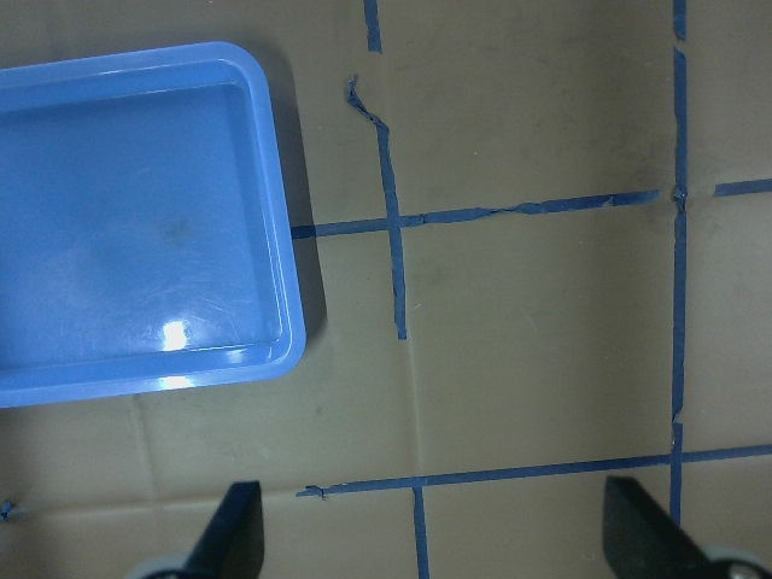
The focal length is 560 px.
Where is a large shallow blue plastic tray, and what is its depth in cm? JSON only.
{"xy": [148, 278], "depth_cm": 47.7}
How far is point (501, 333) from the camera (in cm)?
48.6
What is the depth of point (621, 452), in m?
0.51
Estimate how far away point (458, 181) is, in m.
0.46
